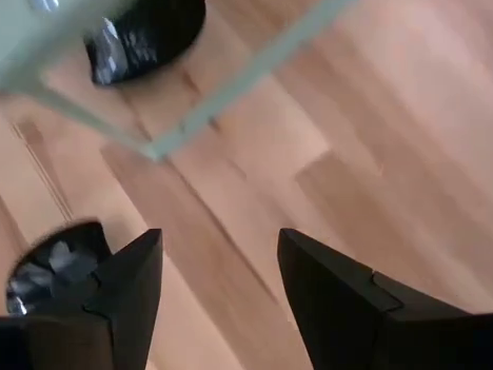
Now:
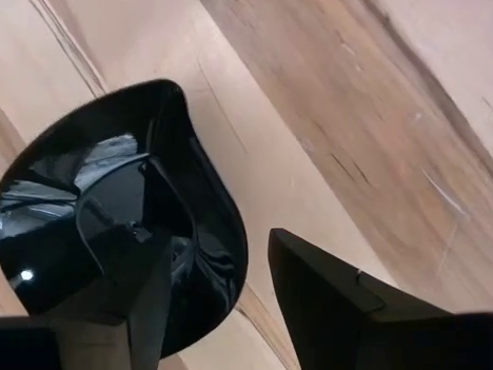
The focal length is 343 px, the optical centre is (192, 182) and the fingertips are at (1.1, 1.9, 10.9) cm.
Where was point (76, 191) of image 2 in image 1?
[52, 267]
